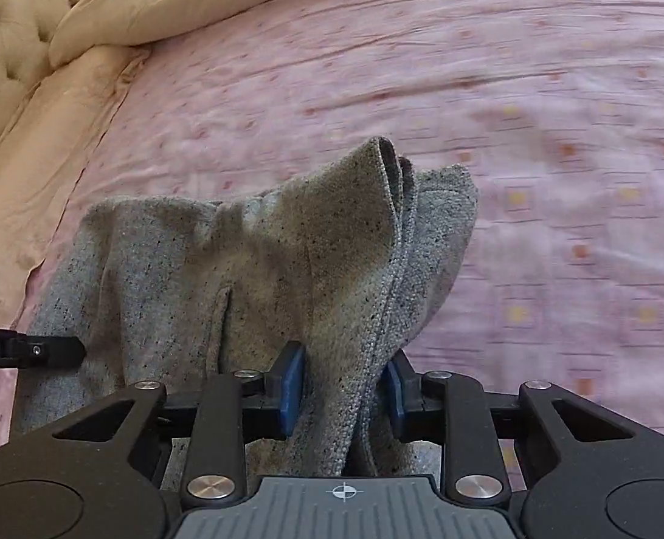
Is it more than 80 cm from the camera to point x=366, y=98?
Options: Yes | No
No
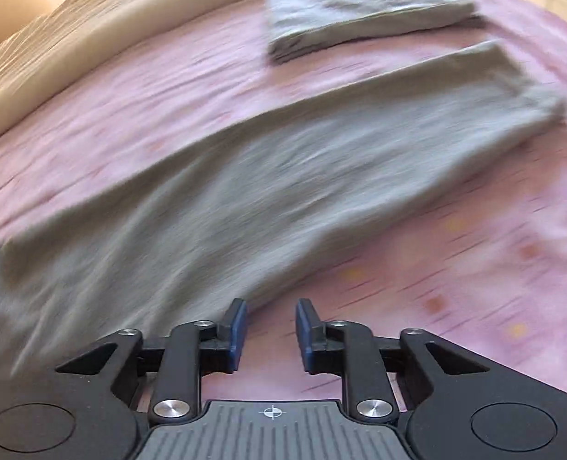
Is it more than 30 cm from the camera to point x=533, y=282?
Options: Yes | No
No
